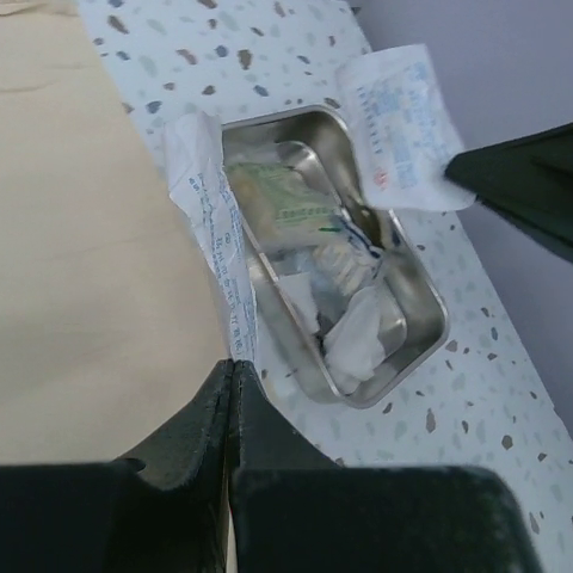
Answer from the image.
Q: A gripper starting at the camera moves straight at a fixed speed. Which of the long packet at (213, 227) or the broad packet at (398, 125) takes more time to reach?
A: The broad packet
Q: Poking the long packet at (213, 227) so it drifts away from the broad packet at (398, 125): left or right side, as the camera sees it?
A: Right
Q: If a robot used the broad packet at (398, 125)'s position as its estimate of where the long packet at (213, 227) is, which way would that estimate be off in the image, left or right?
A: Right
Q: Suppose the long packet at (213, 227) and the broad packet at (398, 125) were aligned directly in front of the lens, one behind the other. Which would hide the other, the long packet at (213, 227) or the broad packet at (398, 125)?
A: The long packet
